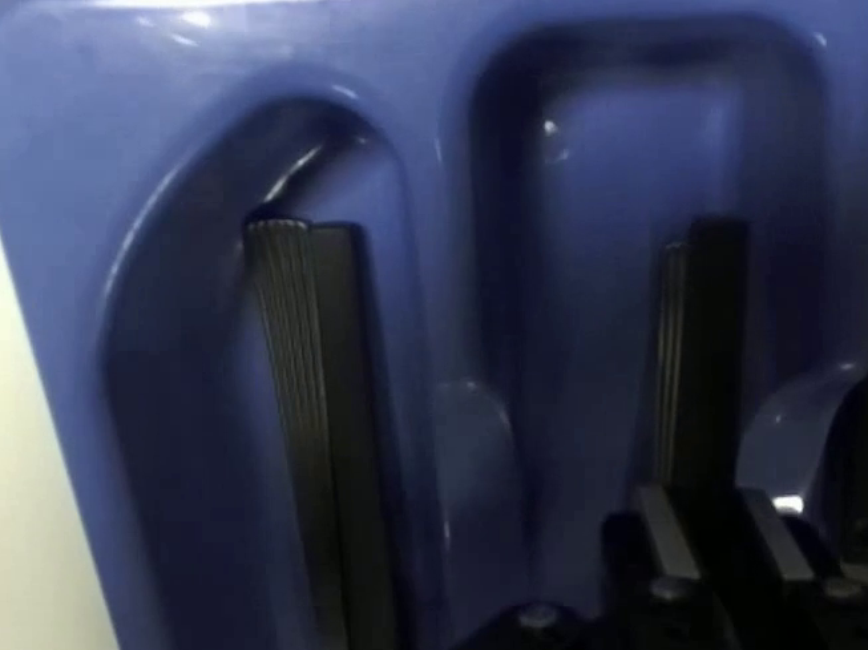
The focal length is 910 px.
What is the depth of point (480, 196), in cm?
16.2
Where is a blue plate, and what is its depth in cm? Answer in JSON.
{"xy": [91, 89], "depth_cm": 14.5}
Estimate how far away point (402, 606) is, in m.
0.227
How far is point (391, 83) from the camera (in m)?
0.147
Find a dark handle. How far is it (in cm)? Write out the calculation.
Location: (713, 355)
Edges: (693, 493), (705, 219)
Size in pixels = √((705 − 693)² + (493 − 219)²) = 274 px
Real size ≈ 4.8 cm
Distance from the camera = focal length × real size / size in pixels = 910 × 4.8 / 274 = 15.9 cm
